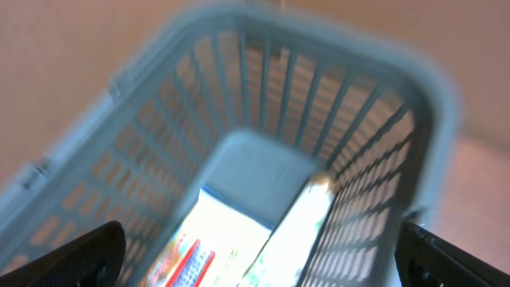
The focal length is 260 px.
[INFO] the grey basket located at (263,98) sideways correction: right: 0.011 m
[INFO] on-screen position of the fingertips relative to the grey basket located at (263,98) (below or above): below
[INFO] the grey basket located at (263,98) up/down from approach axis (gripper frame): down: 0.040 m
